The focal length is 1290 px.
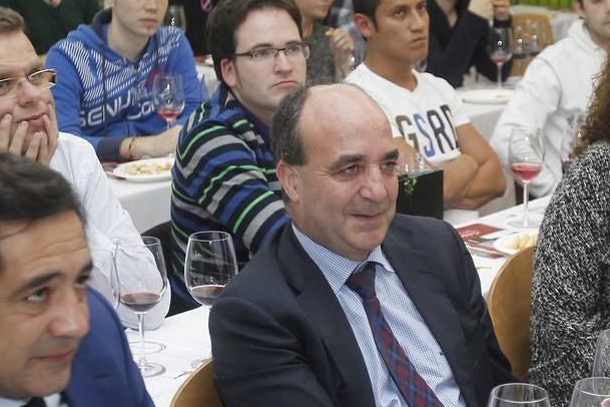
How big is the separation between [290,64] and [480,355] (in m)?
1.18

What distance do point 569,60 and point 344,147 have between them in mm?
2590

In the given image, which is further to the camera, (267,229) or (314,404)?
(267,229)

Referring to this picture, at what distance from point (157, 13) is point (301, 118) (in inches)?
101

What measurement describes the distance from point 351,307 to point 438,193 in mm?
862

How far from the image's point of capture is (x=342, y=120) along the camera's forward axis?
2309 mm

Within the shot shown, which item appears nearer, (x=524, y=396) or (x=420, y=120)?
(x=524, y=396)

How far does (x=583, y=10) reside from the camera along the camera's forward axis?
16.2 feet

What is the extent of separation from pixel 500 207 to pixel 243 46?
1921 millimetres

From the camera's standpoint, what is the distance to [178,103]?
4652mm

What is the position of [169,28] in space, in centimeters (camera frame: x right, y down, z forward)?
(-52, -68, 507)

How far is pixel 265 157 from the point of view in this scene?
321cm

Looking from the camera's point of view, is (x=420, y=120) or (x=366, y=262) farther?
(x=420, y=120)

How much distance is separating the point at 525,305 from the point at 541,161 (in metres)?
0.94

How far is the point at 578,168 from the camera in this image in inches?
110

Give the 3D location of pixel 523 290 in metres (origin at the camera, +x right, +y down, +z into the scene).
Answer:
(0.49, 0.20, 2.87)

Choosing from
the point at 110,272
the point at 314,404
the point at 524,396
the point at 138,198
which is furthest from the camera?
the point at 138,198

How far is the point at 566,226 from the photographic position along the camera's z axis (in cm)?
272

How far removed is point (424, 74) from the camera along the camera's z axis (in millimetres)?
4533

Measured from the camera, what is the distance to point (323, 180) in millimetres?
2287

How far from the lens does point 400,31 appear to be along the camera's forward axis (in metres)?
4.32

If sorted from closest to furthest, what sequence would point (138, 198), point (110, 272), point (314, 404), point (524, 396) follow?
1. point (524, 396)
2. point (314, 404)
3. point (110, 272)
4. point (138, 198)

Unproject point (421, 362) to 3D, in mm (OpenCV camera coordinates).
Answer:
(214, 292, 2362)
